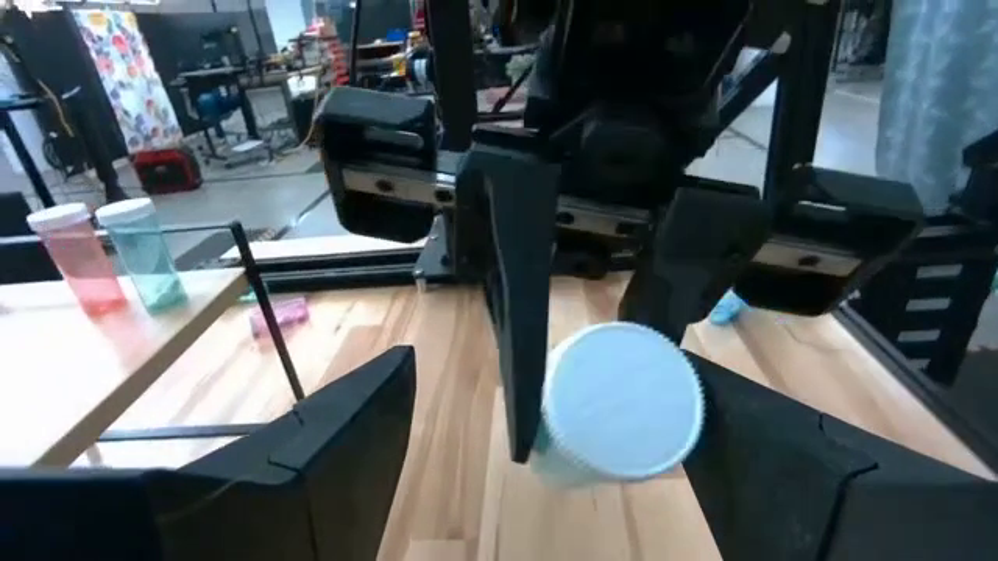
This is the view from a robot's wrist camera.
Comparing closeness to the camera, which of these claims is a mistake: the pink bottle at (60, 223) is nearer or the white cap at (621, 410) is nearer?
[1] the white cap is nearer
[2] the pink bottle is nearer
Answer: [2]
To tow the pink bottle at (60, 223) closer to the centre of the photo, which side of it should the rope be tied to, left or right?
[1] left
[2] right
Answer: [2]
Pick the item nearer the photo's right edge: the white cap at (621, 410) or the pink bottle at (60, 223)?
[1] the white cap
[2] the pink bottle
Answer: [1]
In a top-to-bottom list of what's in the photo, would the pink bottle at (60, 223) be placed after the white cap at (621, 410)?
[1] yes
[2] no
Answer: [2]
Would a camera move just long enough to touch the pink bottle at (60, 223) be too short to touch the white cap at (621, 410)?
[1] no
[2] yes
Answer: [1]
